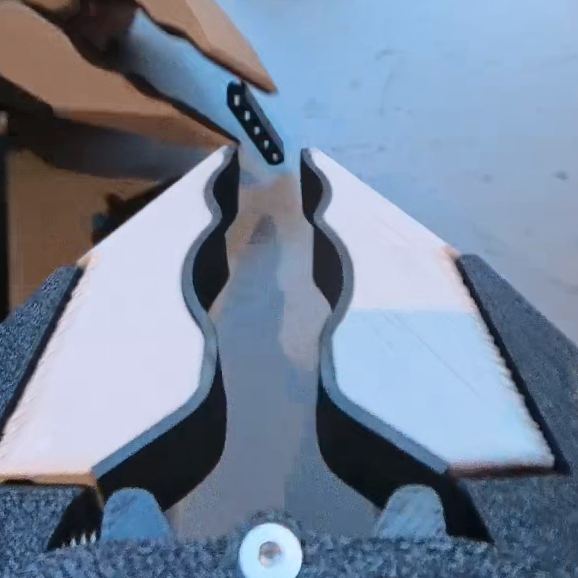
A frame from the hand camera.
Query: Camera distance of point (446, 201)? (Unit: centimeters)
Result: Roughly 19.4 cm.
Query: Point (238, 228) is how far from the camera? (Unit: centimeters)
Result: Approximately 21.0 cm.
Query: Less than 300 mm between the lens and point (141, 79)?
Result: Yep.
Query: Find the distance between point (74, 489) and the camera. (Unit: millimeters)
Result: 65 mm or so.
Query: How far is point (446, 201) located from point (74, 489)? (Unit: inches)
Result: Best guess: 6.4 in.
